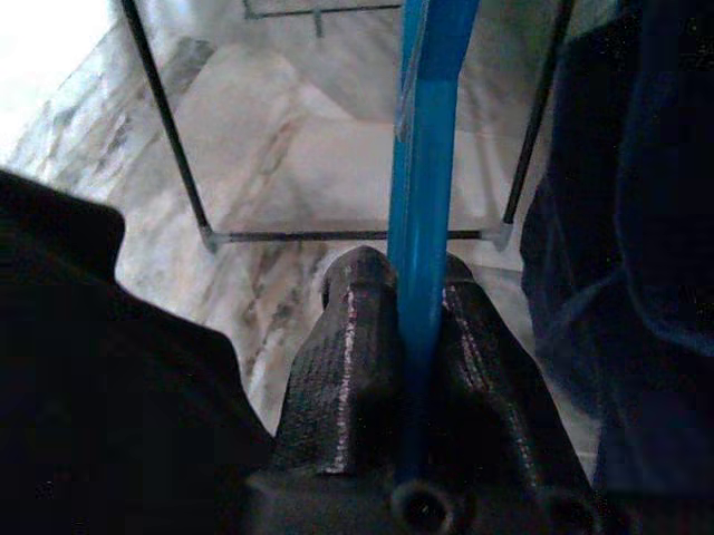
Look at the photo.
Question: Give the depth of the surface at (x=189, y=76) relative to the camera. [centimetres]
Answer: About 99.5 centimetres.

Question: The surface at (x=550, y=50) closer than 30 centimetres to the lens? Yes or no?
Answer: No

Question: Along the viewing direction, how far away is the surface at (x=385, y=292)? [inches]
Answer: Approximately 2.7 inches.

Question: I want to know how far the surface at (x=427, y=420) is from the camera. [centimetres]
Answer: I'd say 6.5 centimetres.

